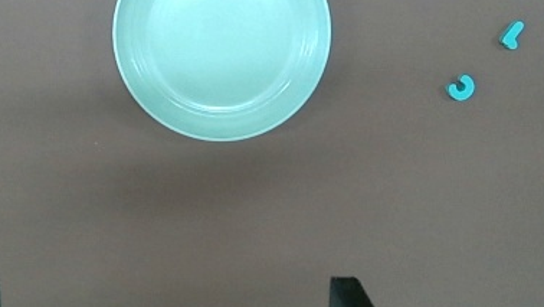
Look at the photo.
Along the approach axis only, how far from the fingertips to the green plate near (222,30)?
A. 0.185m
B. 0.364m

B. 0.364m

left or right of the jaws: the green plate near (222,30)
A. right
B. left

A. right

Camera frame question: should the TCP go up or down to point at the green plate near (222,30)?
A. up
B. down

A. up

